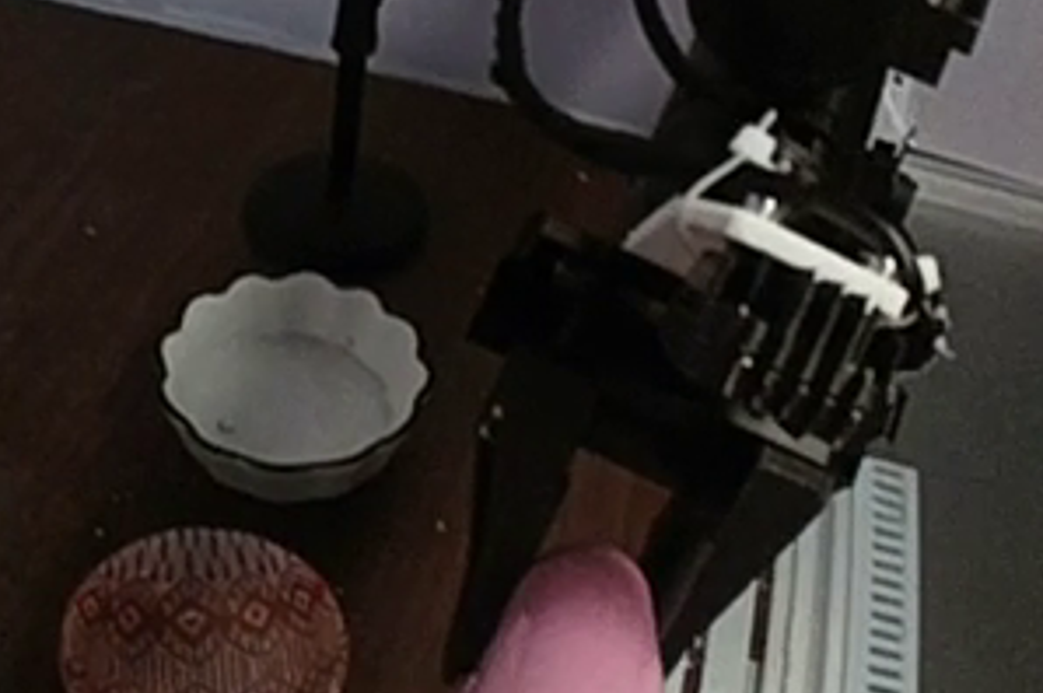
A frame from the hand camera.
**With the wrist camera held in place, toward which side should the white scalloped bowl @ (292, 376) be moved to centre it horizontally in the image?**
right

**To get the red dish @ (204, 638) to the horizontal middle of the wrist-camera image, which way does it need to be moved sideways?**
right

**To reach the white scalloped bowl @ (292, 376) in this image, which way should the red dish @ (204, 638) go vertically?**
up

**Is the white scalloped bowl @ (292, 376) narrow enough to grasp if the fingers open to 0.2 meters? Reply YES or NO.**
YES

